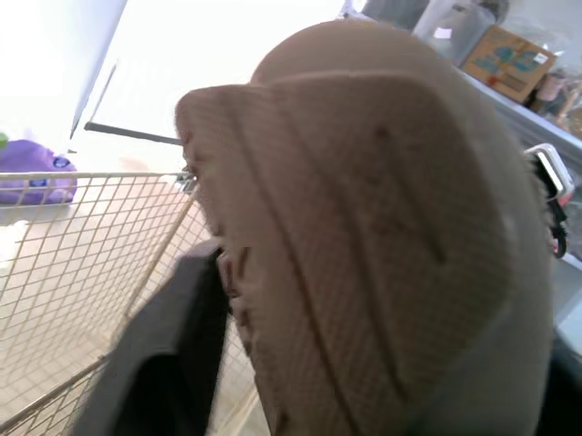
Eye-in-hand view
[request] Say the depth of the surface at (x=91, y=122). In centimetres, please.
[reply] 105.3 cm
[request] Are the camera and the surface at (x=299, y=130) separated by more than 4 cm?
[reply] yes
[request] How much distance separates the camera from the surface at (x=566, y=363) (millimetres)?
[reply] 64 mm
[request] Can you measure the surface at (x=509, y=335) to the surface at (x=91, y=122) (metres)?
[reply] 1.214 m
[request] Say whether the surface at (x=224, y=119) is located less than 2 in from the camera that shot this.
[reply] no
